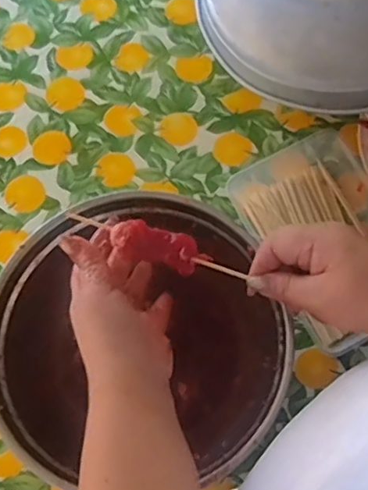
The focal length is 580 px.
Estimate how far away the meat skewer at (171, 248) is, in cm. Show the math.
Edges: (67, 216), (250, 276)
Actual size ≈ 15.2 cm
Size in pixels = √((250 − 67)² + (276 − 216)²) = 193 px
Depth = focal length × actual size ÷ size in pixels = 580 × 15.2 ÷ 193 = 45.7 cm
